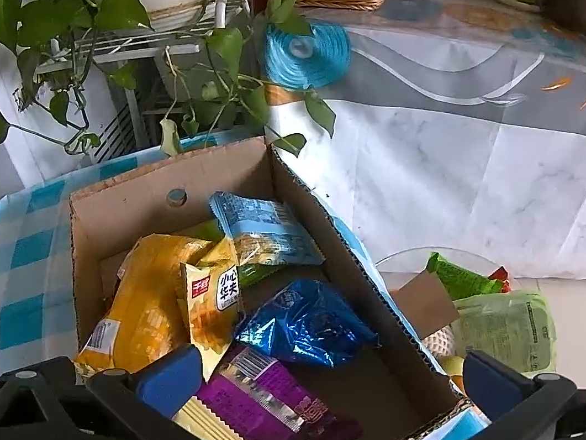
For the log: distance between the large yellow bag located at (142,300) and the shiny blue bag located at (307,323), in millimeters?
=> Straight line: 96 mm.
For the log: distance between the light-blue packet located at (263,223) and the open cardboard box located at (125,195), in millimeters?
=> Straight line: 133 mm.
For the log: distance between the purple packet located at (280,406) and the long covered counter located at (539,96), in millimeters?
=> Straight line: 469 mm.
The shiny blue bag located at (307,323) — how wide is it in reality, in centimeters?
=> Around 5.2 cm across.
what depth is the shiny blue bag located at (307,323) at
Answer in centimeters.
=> I'd say 23.3 cm.
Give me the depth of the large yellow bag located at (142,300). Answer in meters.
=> 0.212 m.
